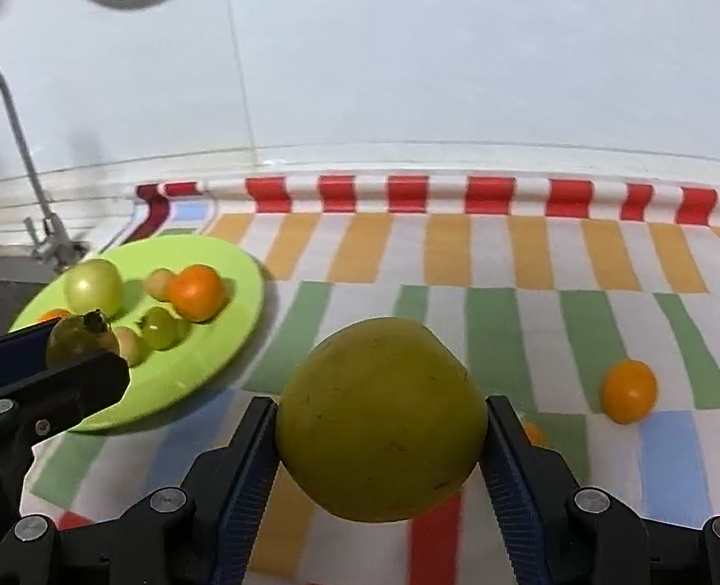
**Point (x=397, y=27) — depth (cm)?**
roughly 37.0 centimeters

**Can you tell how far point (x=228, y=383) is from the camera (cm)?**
roughly 30.0 centimeters

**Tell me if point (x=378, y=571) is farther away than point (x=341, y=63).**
nope

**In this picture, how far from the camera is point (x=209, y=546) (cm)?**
roughly 7.1 centimeters

